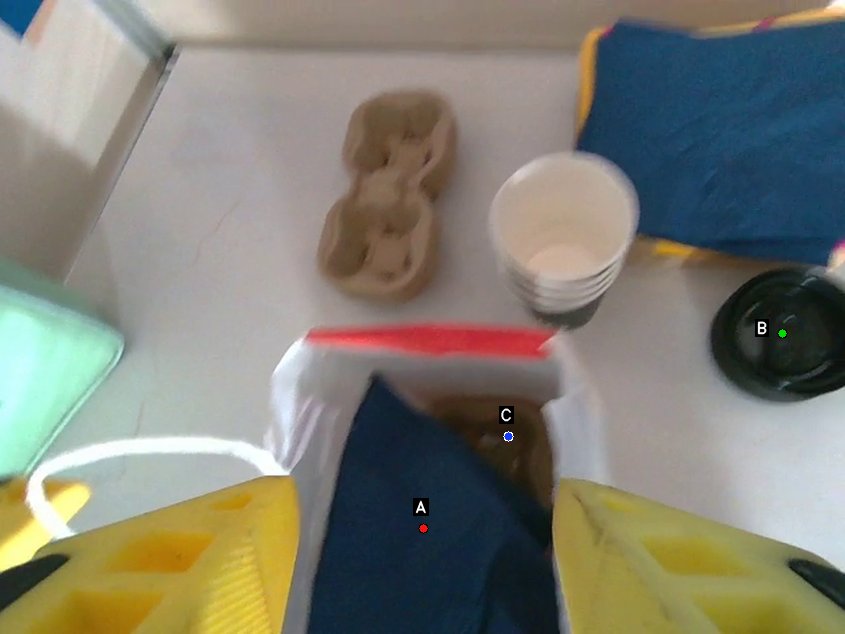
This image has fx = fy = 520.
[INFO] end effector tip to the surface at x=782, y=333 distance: 378 mm
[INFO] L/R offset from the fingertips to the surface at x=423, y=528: 1 mm to the left
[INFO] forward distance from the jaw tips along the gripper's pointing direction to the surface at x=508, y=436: 276 mm
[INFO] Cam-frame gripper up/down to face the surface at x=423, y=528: down
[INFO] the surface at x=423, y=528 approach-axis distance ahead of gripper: 139 mm
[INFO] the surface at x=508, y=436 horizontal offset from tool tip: 71 mm to the right
